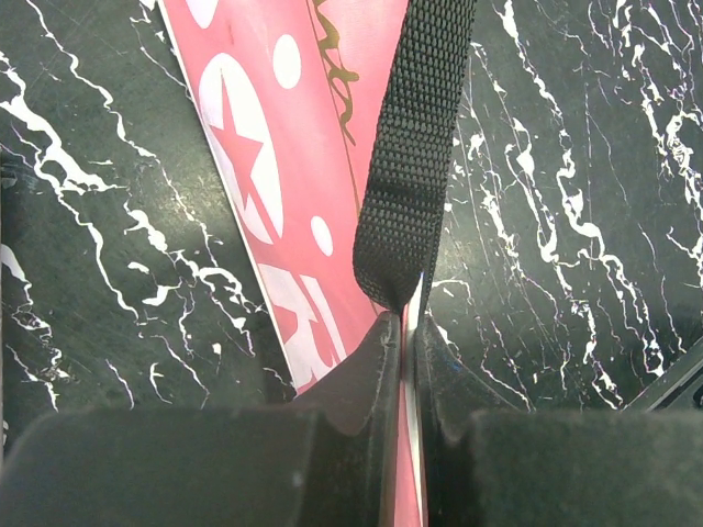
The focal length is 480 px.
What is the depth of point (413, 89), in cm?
12.5
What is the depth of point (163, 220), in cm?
28.7
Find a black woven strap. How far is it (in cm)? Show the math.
Location: (404, 194)
Opposite edges: (375, 145), (449, 158)
Size in the image = √((449 - 375)² + (158 - 145)²) = 75 px
Real size ≈ 2.0 cm
Depth = focal length × real size / size in the image = 480 × 2.0 / 75 = 12.8 cm
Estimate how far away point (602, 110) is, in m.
0.412
